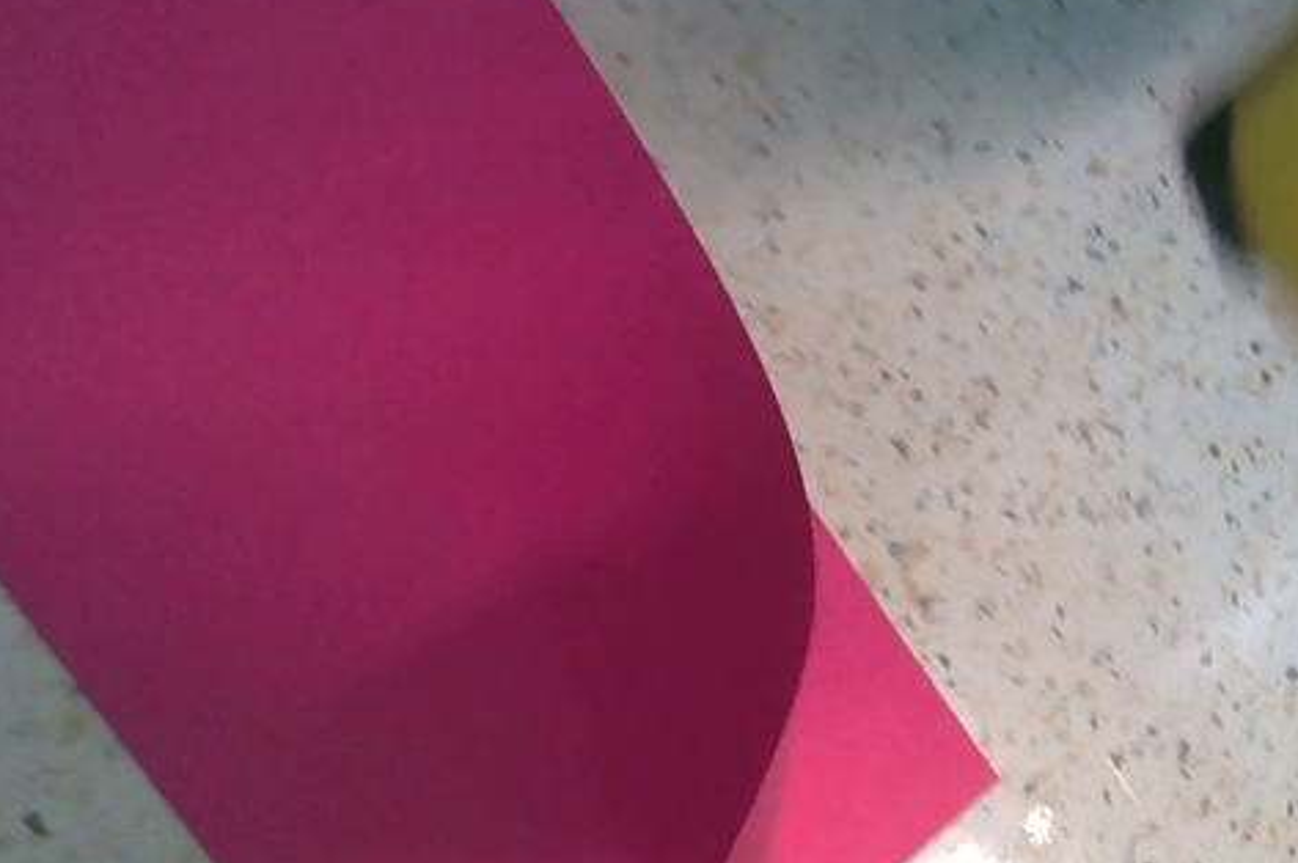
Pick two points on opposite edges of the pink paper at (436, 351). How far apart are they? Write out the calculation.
Actual size ≈ 10.4 cm
Opposite edges: (20, 604), (676, 206)
Size in pixels = sqrt((676 - 20)^2 + (604 - 206)^2) = 767 px
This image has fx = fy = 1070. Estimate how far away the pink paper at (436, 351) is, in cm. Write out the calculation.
Distance from the camera = focal length * actual size / size in pixels = 1070 * 10.4 / 767 = 14.5 cm
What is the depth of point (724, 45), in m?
0.163
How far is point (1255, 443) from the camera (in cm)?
18.3
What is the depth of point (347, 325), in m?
0.145
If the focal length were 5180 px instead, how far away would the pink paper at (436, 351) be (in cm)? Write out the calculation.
Distance from the camera = focal length * actual size / size in pixels = 5180 * 10.4 / 767 = 70.2 cm
